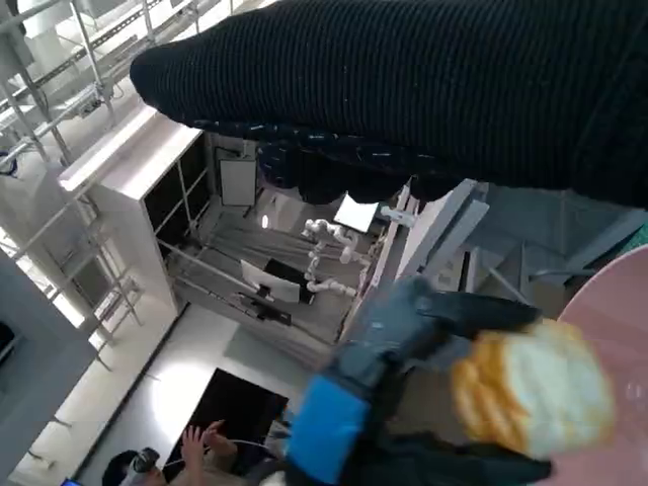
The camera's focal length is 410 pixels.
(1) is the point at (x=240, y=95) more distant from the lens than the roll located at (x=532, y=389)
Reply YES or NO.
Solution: NO
